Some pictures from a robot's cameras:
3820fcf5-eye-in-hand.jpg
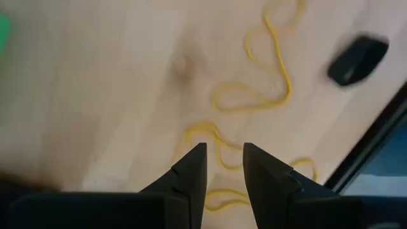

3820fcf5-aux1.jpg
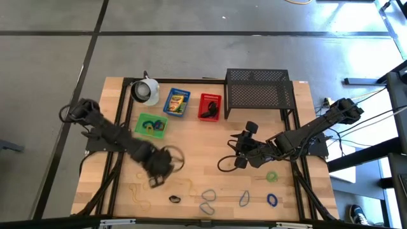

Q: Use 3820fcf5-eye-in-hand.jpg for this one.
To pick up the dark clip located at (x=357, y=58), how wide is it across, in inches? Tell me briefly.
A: 1.2 inches or so.
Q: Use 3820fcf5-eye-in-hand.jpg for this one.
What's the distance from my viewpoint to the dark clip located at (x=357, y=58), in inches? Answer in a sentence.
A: I'd estimate 7.3 inches.
